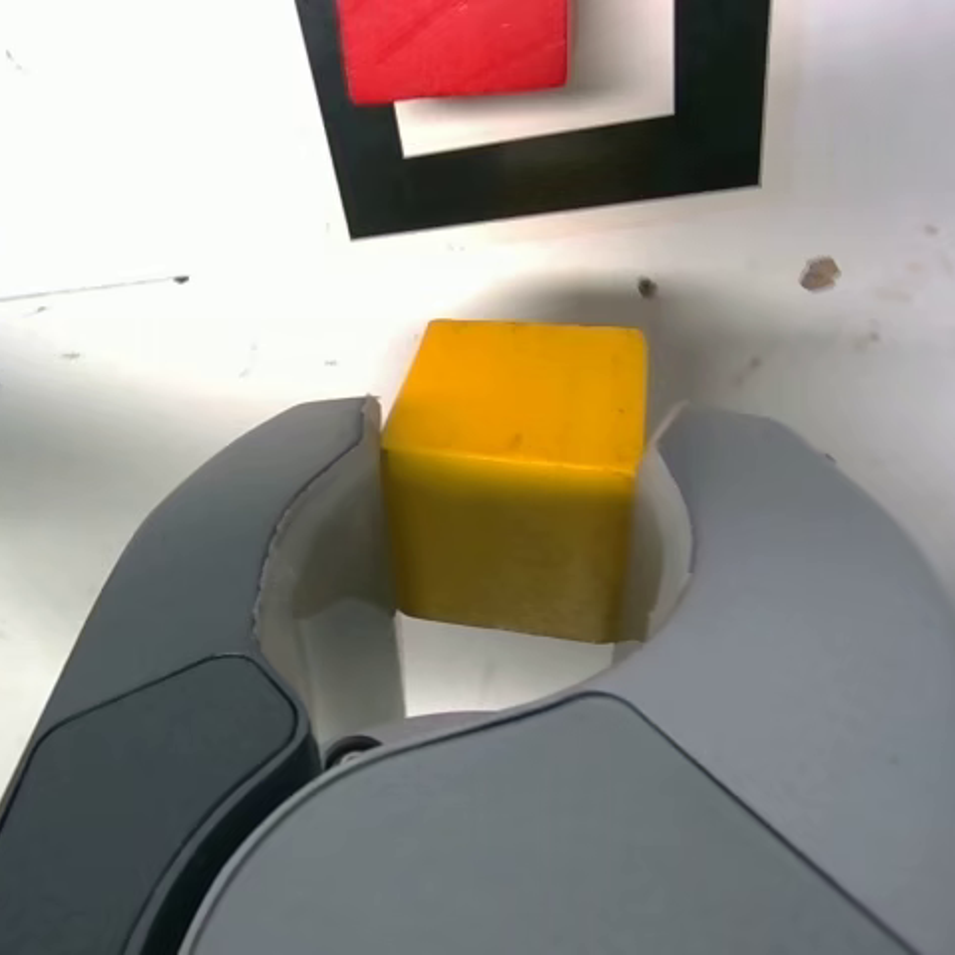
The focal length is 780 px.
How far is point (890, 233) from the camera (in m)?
0.17
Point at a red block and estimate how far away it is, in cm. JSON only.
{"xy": [408, 48], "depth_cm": 13.6}
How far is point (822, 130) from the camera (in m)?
0.16
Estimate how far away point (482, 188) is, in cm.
18.8
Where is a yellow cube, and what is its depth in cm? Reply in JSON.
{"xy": [558, 472], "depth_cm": 10.8}
